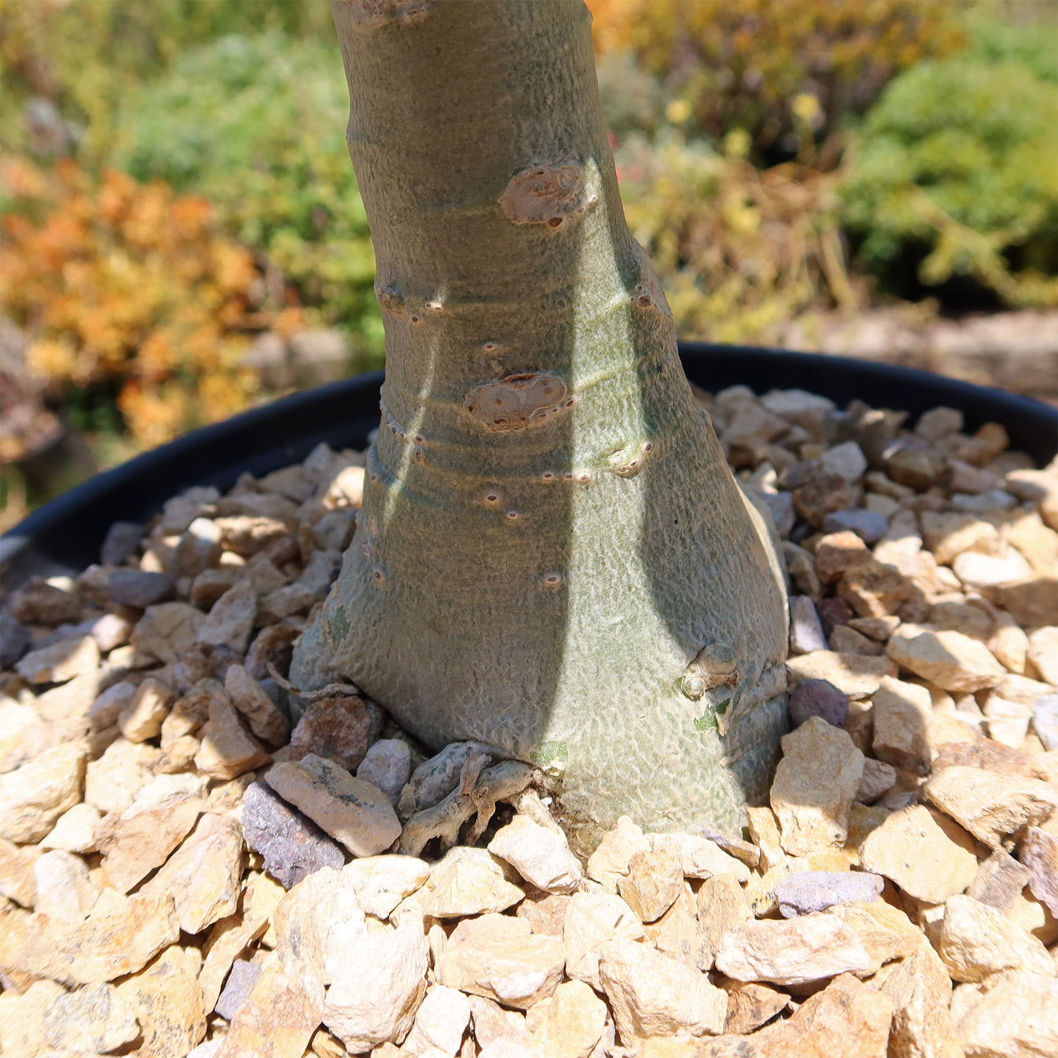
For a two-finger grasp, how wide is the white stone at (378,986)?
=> ~1.2 centimetres
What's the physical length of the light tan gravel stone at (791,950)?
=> ~1.8 centimetres
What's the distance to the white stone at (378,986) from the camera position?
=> ~16.0 centimetres
